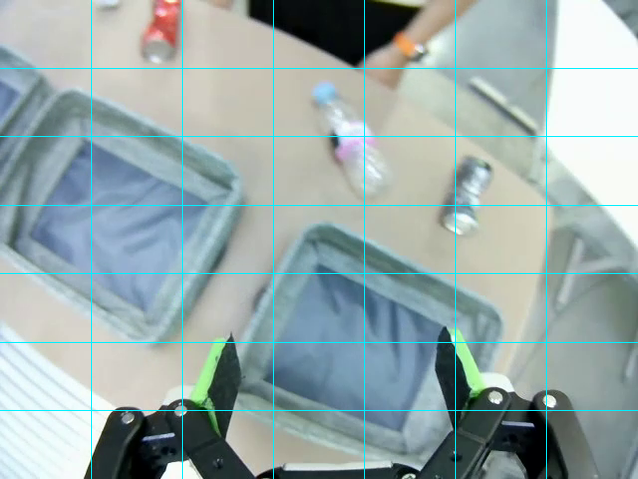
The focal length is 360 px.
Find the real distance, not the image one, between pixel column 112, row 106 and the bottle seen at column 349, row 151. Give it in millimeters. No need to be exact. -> about 301 millimeters
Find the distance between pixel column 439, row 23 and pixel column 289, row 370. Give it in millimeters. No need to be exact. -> about 571 millimeters
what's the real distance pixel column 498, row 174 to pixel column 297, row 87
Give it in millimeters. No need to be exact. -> about 363 millimeters
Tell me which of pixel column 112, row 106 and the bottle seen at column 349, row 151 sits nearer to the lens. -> pixel column 112, row 106
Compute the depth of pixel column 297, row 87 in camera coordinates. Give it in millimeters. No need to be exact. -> about 512 millimeters
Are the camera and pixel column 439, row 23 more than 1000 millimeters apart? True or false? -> false
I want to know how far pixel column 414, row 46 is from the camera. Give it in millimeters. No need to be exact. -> about 536 millimeters
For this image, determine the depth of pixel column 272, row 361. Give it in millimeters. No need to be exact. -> about 423 millimeters
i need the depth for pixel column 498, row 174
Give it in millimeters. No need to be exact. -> about 563 millimeters
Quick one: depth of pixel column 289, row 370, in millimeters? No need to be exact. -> about 425 millimeters
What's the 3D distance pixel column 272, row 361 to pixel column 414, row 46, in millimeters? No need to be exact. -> about 537 millimeters
